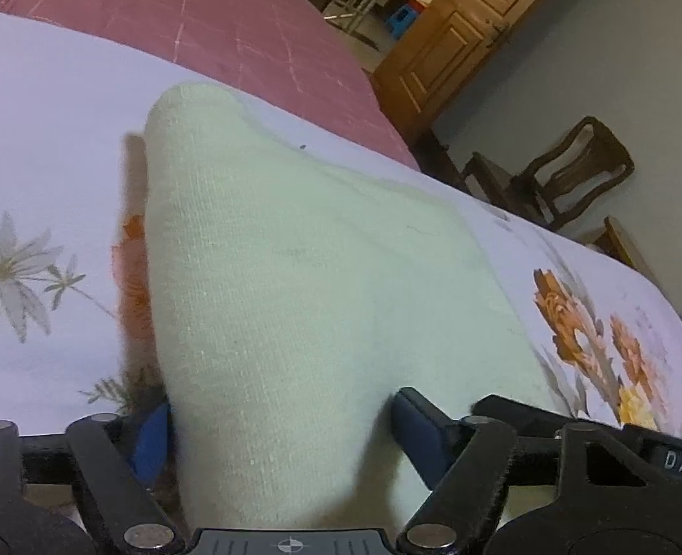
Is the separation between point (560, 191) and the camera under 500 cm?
Yes.
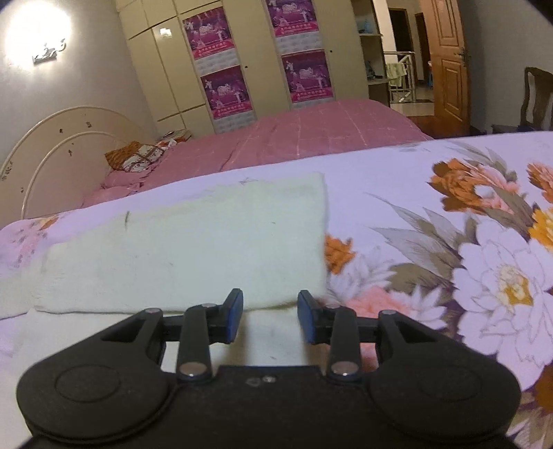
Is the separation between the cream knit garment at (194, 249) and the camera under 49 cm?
Yes.
